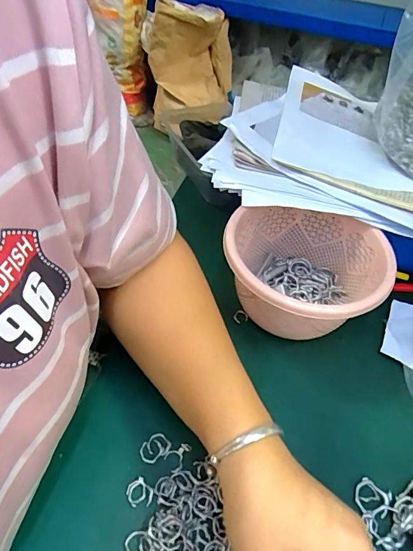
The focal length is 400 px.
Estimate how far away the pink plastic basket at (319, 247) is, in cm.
38.4
